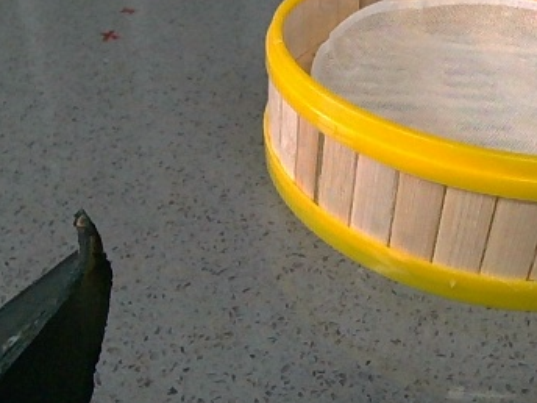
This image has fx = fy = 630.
What's the approach distance from the fingertips to the yellow-rimmed wooden steamer basket near (504,138)? Use a full sentence. Not visible? Then just say none.
Answer:
Moving straight along its axis, the tool tip reaches the level of the yellow-rimmed wooden steamer basket near (504,138) after 17.1 cm.
